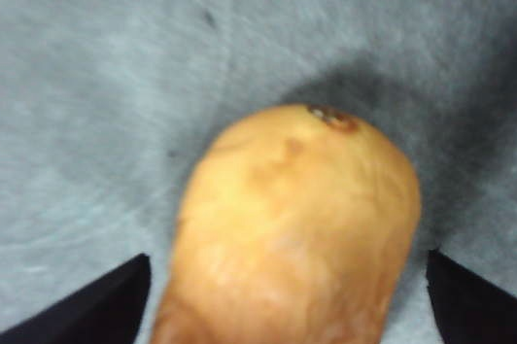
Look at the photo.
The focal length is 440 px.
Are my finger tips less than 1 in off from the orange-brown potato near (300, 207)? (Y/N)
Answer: N
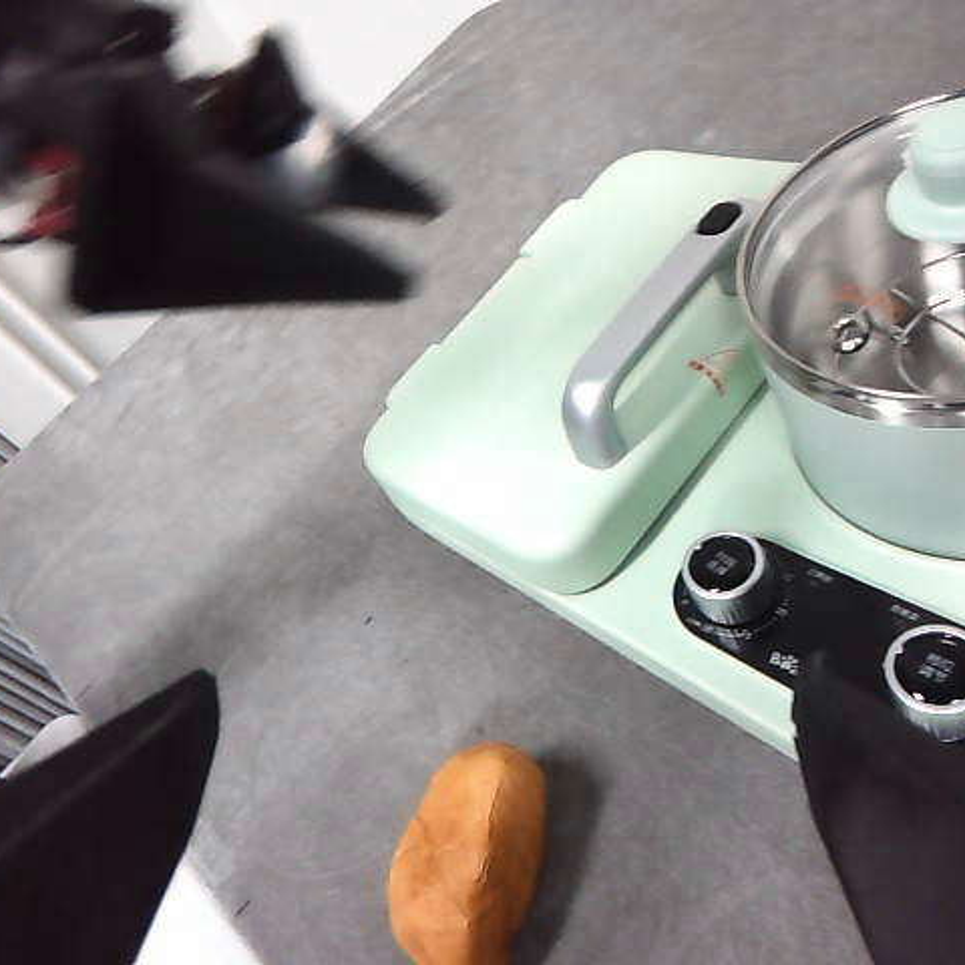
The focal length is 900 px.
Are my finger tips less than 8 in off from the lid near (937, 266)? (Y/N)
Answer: N
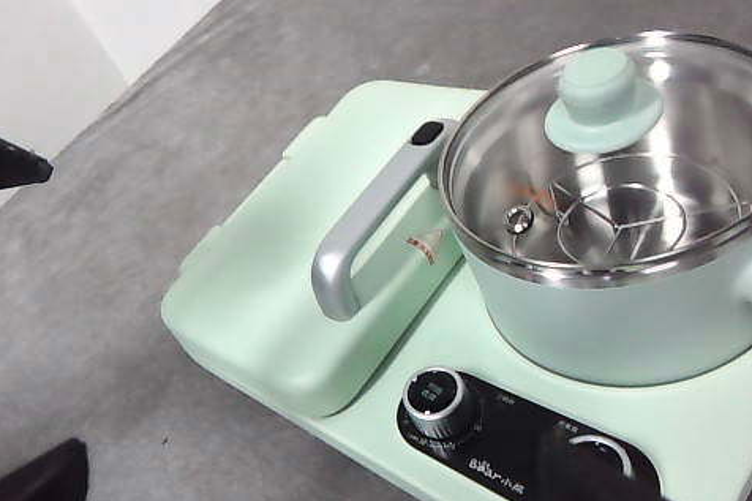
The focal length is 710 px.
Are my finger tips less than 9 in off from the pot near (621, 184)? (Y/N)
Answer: N
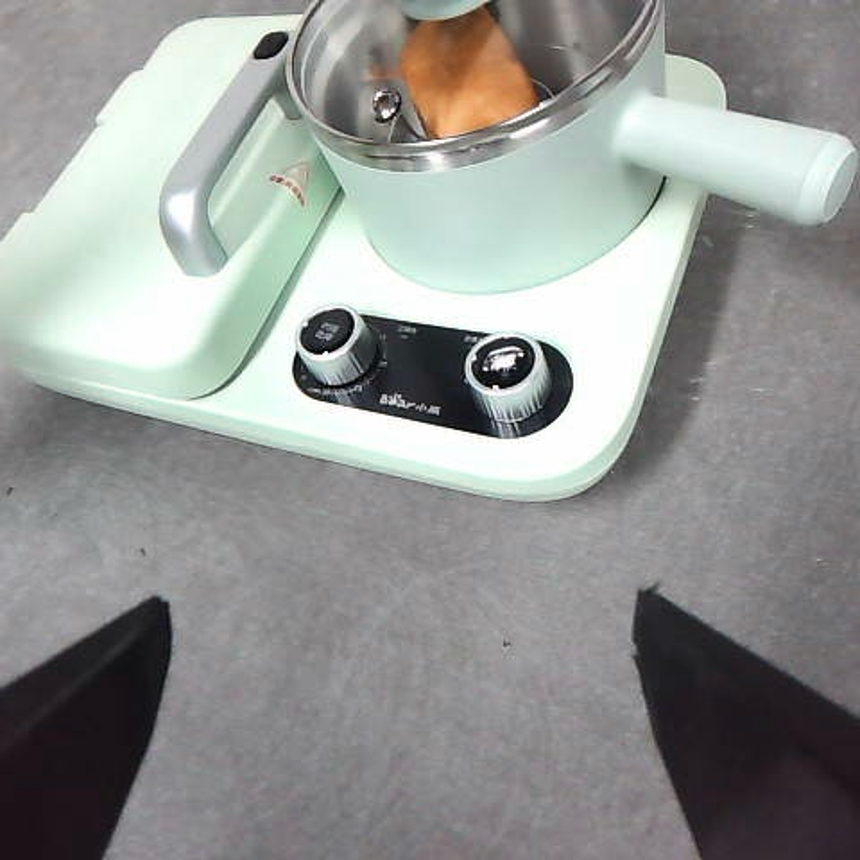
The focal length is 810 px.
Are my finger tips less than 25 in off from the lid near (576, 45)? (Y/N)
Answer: Y
